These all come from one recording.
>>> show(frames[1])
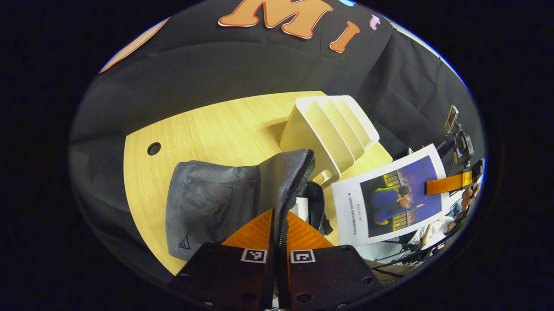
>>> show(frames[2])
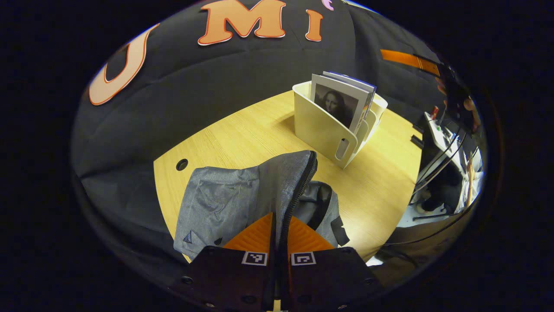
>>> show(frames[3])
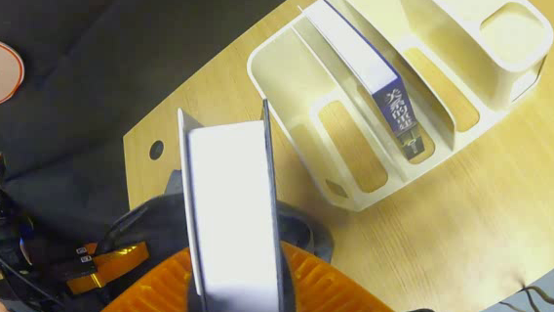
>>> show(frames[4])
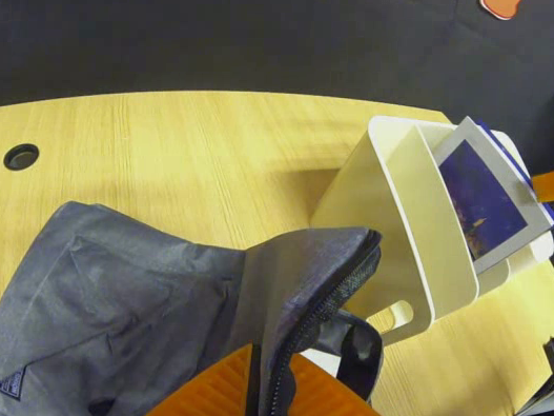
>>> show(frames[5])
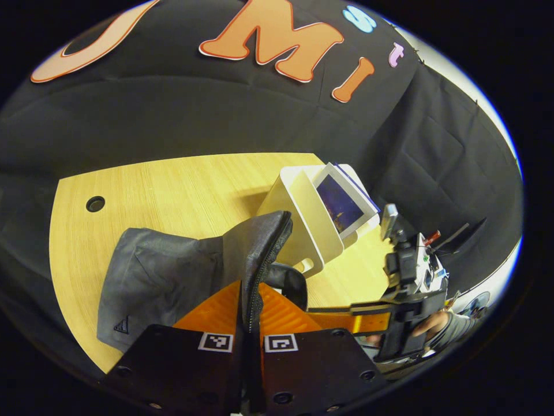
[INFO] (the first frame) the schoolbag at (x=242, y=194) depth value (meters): 0.316
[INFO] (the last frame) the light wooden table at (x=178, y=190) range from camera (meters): 0.456
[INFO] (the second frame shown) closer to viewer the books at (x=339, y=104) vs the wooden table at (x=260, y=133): books
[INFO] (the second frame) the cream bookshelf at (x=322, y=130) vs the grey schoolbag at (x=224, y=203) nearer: grey schoolbag
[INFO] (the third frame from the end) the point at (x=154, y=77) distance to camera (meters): 0.724
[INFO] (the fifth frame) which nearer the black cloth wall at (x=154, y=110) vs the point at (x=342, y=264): black cloth wall at (x=154, y=110)
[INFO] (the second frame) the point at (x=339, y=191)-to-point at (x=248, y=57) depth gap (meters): 0.069
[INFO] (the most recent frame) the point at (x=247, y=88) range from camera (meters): 0.397
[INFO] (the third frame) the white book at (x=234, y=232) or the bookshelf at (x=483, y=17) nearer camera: white book
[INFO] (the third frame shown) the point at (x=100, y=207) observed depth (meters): 0.881
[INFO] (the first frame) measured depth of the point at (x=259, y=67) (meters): 0.418
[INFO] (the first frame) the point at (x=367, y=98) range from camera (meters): 0.874
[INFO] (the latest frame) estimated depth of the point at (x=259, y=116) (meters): 0.529
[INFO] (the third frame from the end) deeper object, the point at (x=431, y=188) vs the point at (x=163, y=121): point at (x=163, y=121)
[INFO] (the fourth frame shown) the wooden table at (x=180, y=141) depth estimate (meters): 0.490
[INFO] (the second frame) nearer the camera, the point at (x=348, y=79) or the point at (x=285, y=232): point at (x=285, y=232)
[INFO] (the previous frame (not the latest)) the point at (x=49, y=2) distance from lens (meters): 0.281
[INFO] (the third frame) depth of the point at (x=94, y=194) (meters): 0.841
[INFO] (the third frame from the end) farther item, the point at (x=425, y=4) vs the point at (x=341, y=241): point at (x=341, y=241)
